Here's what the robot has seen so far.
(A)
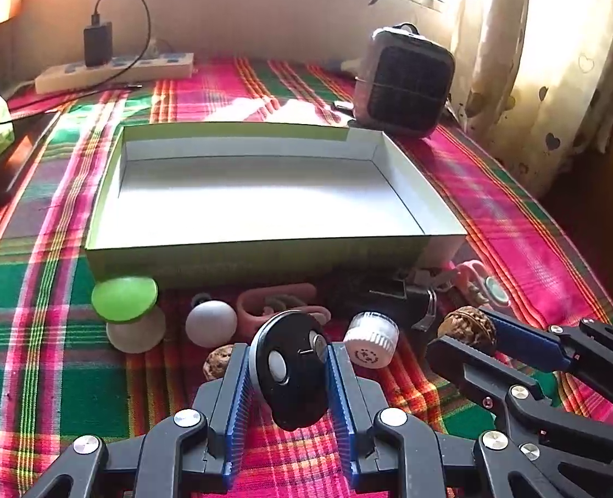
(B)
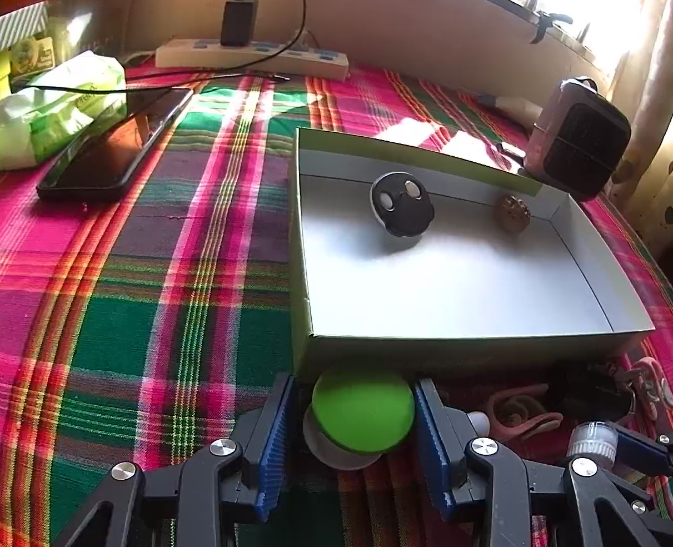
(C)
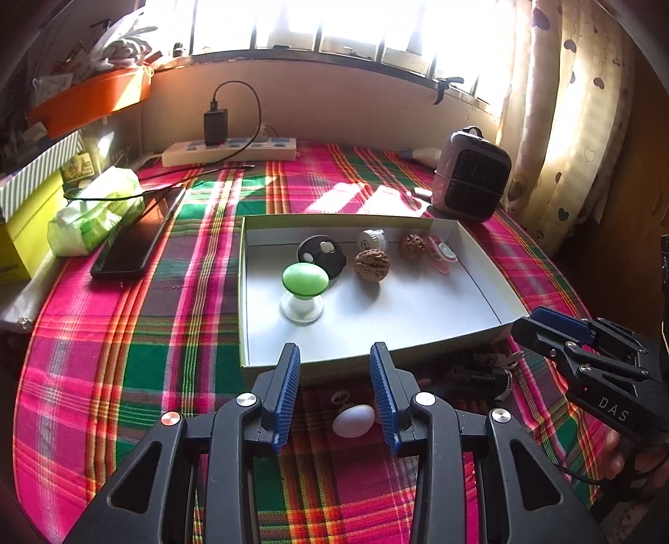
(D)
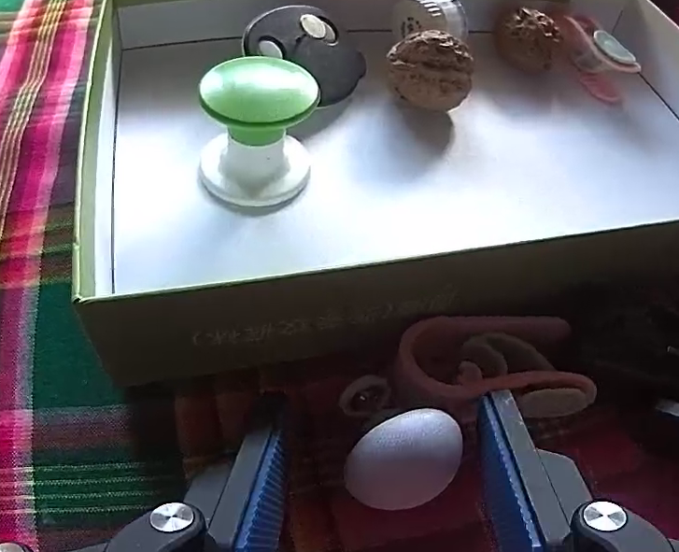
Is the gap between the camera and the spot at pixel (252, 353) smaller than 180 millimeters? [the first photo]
Yes.

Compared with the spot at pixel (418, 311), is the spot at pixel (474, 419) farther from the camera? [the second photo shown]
No.

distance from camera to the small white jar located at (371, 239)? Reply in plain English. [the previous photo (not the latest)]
The small white jar located at (371, 239) sits 237 millimeters from the camera.

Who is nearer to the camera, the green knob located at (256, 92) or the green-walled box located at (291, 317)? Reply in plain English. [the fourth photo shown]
Looking at the green knob located at (256, 92) and the green-walled box located at (291, 317), what sits nearer the lens is the green-walled box.

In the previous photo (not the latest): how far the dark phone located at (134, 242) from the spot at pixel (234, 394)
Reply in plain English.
The distance from the dark phone located at (134, 242) to the spot at pixel (234, 394) is 201 millimeters.

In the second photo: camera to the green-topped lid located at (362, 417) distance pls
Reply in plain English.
The camera is separated from the green-topped lid located at (362, 417) by 97 millimeters.

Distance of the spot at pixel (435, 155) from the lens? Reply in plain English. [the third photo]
Measured from the camera, the spot at pixel (435, 155) is 503 millimeters away.

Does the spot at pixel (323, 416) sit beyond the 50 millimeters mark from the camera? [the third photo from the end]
Yes.

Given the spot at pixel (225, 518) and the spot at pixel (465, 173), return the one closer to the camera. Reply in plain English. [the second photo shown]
In the depth comparison of the spot at pixel (225, 518) and the spot at pixel (465, 173), the closer one is the spot at pixel (225, 518).

